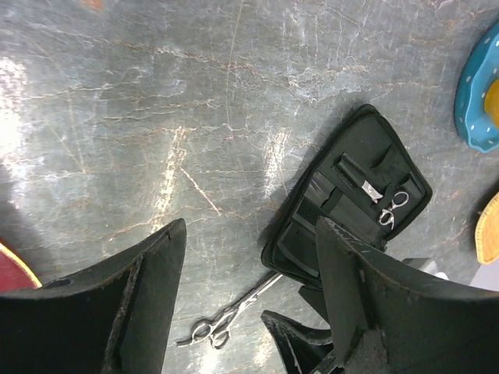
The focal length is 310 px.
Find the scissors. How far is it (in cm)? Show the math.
Position in the image: (387, 218)
Edges: (384, 225), (403, 191)
Apparent size = √((403 − 384)² + (225 − 191)²) = 39 px
Physical size ≈ 5.5 cm
Distance = focal length × physical size / apparent size = 310 × 5.5 / 39 = 43.7 cm
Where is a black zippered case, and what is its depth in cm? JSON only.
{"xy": [364, 151], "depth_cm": 35.8}
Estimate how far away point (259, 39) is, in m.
0.261
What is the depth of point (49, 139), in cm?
21.7
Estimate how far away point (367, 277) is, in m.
0.084
